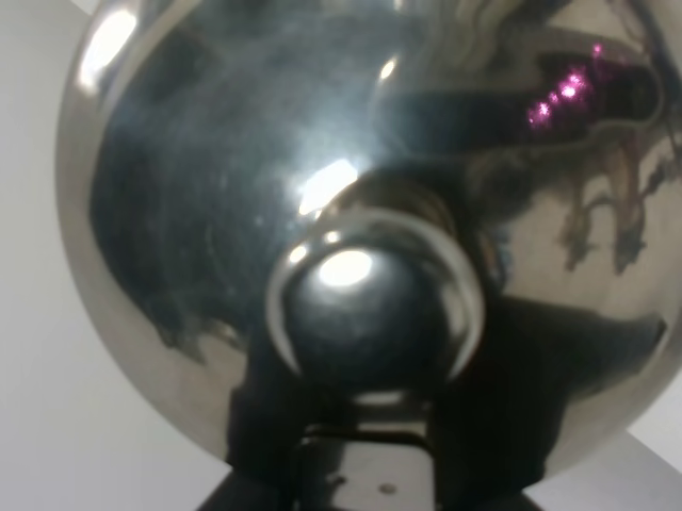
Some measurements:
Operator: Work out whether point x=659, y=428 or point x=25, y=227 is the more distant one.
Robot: point x=25, y=227
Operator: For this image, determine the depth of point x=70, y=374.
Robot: 36.1cm
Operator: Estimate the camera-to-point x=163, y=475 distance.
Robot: 35.7cm
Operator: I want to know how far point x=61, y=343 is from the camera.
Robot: 36.5cm
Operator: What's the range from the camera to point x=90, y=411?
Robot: 35.8cm
